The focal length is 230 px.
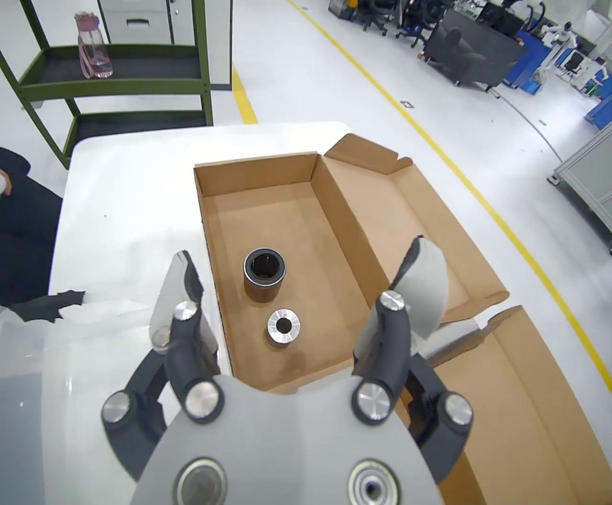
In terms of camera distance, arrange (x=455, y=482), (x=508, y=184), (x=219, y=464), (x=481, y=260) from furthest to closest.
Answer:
(x=508, y=184), (x=481, y=260), (x=455, y=482), (x=219, y=464)

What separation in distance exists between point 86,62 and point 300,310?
1219mm

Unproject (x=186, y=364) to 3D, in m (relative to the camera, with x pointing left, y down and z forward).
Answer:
(0.035, 0.038, 0.070)

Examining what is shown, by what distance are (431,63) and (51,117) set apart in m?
3.802

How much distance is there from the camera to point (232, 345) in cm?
27.5

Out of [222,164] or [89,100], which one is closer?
[222,164]

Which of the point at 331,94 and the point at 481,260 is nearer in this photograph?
the point at 481,260

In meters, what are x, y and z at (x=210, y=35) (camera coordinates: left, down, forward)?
(0.553, -1.324, 1.379)

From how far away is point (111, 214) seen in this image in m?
0.357

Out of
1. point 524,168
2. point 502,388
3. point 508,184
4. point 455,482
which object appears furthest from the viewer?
point 524,168

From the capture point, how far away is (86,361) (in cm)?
25.8

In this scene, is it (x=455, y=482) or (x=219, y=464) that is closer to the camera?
(x=219, y=464)

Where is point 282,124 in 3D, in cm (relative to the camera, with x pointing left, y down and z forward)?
(3.6, -27.9, 53.0)

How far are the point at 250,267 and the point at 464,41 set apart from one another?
3454 millimetres

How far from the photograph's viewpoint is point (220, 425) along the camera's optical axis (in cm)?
5.3

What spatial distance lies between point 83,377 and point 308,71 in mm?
2448

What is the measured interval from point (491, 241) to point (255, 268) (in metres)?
1.552

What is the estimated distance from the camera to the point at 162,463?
46mm

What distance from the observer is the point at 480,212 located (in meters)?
1.398

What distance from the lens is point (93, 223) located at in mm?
345

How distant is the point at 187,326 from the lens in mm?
82

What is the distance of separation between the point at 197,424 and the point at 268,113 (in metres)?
1.795

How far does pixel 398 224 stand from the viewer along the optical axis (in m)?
0.397
